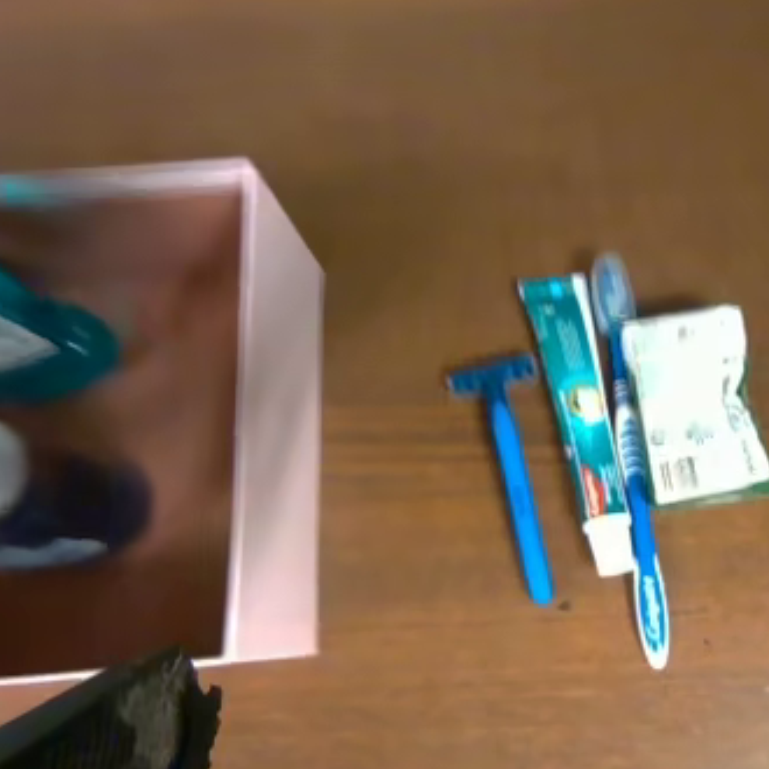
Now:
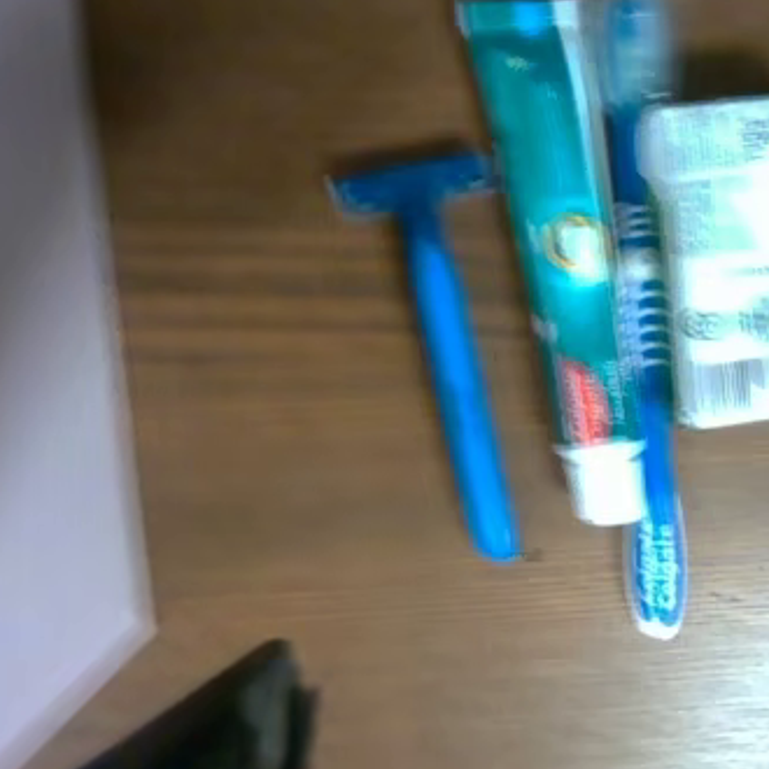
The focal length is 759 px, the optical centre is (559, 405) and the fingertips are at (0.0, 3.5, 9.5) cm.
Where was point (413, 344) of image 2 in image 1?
[492, 468]
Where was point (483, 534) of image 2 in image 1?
[531, 587]
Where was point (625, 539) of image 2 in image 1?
[626, 594]
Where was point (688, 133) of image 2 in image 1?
[644, 335]
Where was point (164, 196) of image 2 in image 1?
[349, 391]
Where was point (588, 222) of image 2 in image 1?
[593, 387]
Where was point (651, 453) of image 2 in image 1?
[637, 525]
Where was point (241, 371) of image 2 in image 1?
[387, 487]
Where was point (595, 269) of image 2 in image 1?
[597, 413]
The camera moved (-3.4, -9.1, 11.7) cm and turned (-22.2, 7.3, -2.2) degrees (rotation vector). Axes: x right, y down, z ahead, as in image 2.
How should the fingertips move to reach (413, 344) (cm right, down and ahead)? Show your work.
In image 1: (492, 468)
Lens distortion: small
Without the rotation = (492, 468) rotated by (22.2, -7.3, 2.2) degrees = (390, 159)
Shift in y = 159 − 344 = -185 px
Pixels from centre = 159 − 405 = -246 px
Depth = (focal length × move down − pixels from centre × move ahead) ÷ shift = (759 × (-9.1) − (-246) × 11.7) ÷ (-185) = (-6906.9 − (-2878.2)) ÷ (-185) = -4028.7 ÷ (-185) = 21.8 cm
Right of the camera = (x − centre x) × depth ÷ focal length = (413 − 559) × 21.8 ÷ 759 = -4.2 cm
Down from the camera = (y − centre y) × depth ÷ focal length = (344 − 405) × 21.8 ÷ 759 = -1.8 cm
From the fingertips = (right, down, depth) − fingertips = (-4.2, -1.8, 21.8) − (0.0, 3.5, 9.5) = (-4.2, -5.3, 12.3) cm
Is that point where the fingertips would close? no
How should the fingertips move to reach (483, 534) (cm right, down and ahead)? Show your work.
In image 1: (531, 587)
Lens distortion: small
Without the rotation = (531, 587) rotated by (22.2, -7.3, 2.2) degrees = (432, 286)
Shift in y = 286 − 534 = -248 px
Pixels from centre = 286 − 405 = -119 px
Depth = (focal length × move down − pixels from centre × move ahead) ÷ shift = (759 × (-9.1) − (-119) × 11.7) ÷ (-248) = (-6906.9 − (-1392.3)) ÷ (-248) = -5514.6 ÷ (-248) = 22.2 cm
Right of the camera = (x − centre x) × depth ÷ focal length = (483 − 559) × 22.2 ÷ 759 = -2.2 cm
Down from the camera = (y − centre y) × depth ÷ focal length = (534 − 405) × 22.2 ÷ 759 = 3.8 cm
From the fingertips = (right, down, depth) − fingertips = (-2.2, 3.8, 22.2) − (0.0, 3.5, 9.5) = (-2.2, 0.3, 12.7) cm
Is that point where the fingertips would close? no
